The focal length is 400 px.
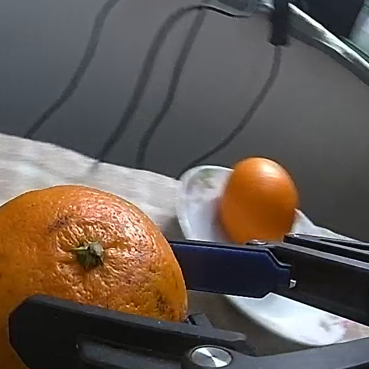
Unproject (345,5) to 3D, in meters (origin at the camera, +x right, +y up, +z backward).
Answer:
(0.360, 0.368, -0.746)

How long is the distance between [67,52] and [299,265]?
1.140ft

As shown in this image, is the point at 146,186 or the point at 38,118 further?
the point at 38,118

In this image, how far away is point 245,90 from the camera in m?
0.488

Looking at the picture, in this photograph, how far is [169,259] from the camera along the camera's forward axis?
11.5 cm

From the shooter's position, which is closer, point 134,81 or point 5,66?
point 5,66

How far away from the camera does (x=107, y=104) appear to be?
449 mm

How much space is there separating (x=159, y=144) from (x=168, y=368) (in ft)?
1.468

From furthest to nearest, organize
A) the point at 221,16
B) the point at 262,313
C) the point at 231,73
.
the point at 231,73
the point at 221,16
the point at 262,313

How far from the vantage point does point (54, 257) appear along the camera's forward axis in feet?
0.309

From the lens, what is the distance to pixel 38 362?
0.078 m

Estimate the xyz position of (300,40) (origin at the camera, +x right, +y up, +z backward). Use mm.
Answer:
(150, 172, -458)

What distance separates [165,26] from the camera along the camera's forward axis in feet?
1.346

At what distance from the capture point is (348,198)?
0.668 meters

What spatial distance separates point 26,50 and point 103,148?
15.5cm

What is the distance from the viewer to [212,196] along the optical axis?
0.335 metres

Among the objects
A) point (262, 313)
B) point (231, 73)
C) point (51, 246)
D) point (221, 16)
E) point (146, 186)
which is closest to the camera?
point (51, 246)

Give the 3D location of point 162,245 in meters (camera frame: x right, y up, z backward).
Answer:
(-0.006, -0.018, -0.117)

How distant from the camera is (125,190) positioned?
1.033 ft

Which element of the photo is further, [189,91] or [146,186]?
[189,91]

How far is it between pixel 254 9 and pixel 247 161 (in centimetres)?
19.6

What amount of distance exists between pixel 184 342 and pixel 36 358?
0.035 meters
